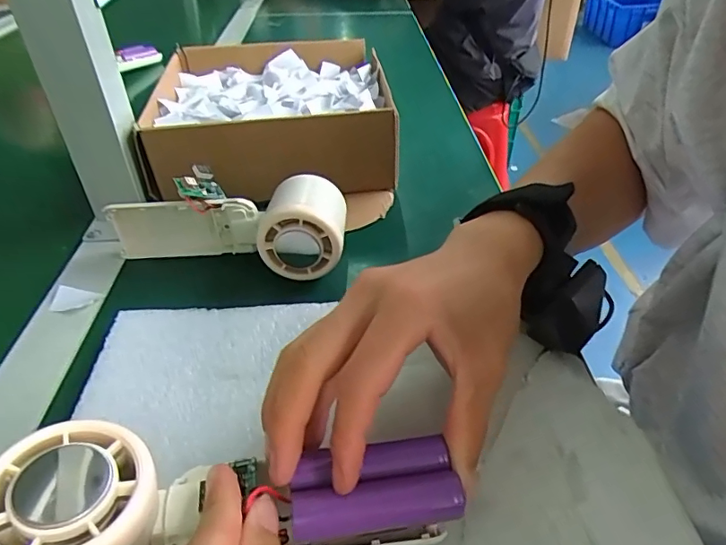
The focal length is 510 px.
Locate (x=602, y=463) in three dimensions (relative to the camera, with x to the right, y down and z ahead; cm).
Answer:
(10.9, 8.7, 23.4)

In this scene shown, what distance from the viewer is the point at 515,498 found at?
0.224 m

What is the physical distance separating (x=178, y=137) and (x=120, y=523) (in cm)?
29.1

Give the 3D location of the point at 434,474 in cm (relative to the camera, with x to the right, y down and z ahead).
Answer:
(2.9, 8.2, 20.7)

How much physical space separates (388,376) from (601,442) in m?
0.120

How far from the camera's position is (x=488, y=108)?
137.6cm

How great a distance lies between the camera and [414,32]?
1.020m

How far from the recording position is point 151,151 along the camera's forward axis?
0.391 m

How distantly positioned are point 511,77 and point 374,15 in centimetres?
46.9

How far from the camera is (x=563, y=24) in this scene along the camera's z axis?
166.4 cm

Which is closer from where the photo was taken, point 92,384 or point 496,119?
point 92,384

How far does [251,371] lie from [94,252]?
186mm

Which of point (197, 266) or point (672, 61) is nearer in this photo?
point (672, 61)

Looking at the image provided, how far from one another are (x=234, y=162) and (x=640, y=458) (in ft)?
1.094

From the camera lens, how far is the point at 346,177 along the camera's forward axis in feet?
1.393

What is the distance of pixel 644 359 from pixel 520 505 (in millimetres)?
161

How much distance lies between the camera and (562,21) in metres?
1.646

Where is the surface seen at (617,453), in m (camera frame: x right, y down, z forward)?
(0.118, 0.084, 0.238)

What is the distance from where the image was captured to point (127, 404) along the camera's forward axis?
0.264 metres

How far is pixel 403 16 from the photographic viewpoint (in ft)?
3.328

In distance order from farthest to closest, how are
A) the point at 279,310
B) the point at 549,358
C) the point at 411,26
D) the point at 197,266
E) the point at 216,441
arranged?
the point at 411,26 → the point at 197,266 → the point at 279,310 → the point at 549,358 → the point at 216,441

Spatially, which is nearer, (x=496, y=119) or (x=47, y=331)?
(x=47, y=331)

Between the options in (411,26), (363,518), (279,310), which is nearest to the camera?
(363,518)
